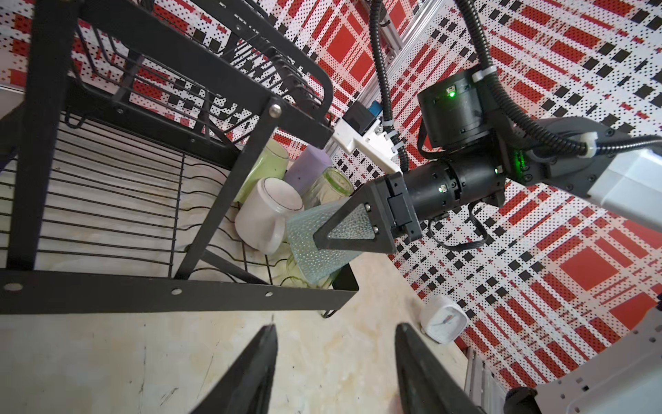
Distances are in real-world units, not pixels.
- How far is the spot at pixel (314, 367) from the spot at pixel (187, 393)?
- roughly 0.153 m
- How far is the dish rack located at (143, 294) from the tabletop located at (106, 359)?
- roughly 0.054 m
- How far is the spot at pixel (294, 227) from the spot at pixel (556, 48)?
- roughly 0.748 m
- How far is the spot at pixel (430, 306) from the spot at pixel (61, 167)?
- roughly 0.664 m
